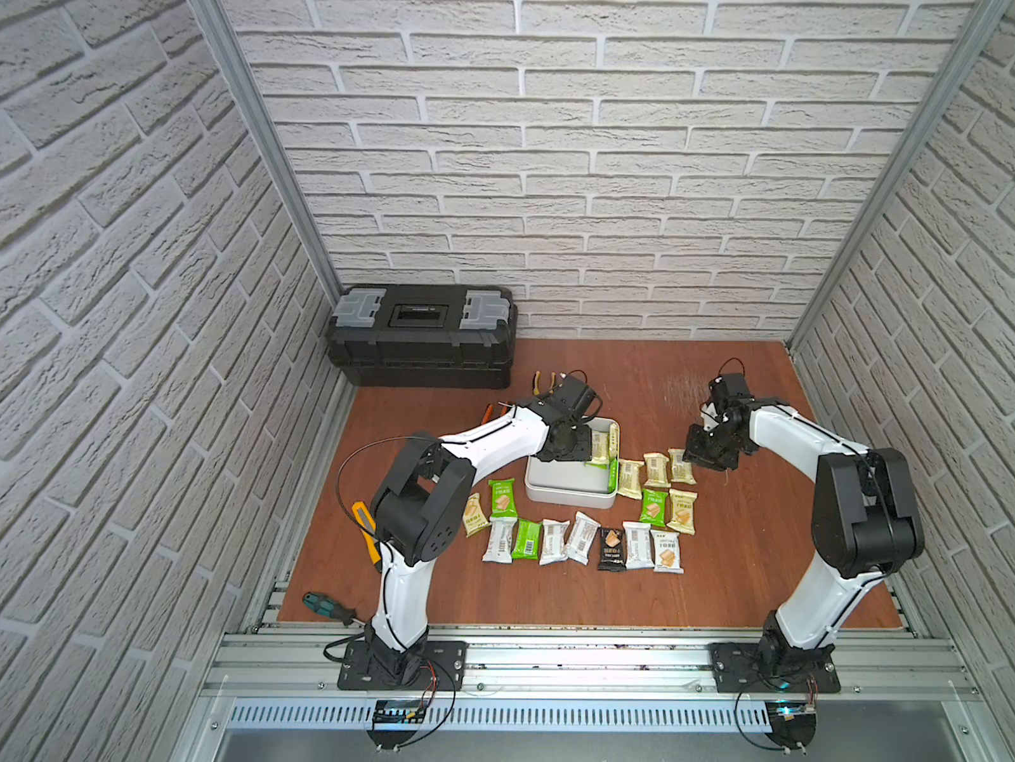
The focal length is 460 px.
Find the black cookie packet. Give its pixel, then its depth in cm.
(611, 540), 87.6 cm
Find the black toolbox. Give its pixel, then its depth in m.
(436, 336), 0.997 m
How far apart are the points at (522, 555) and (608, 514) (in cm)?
19.2
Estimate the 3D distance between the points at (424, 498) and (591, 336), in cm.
82.9
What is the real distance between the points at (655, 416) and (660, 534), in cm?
29.0
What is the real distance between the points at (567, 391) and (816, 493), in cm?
39.0
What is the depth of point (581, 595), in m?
0.831
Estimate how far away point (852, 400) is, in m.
1.041
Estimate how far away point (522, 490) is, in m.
0.934
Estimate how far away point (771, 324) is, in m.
1.232
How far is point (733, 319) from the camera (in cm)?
122.0
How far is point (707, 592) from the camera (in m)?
0.839
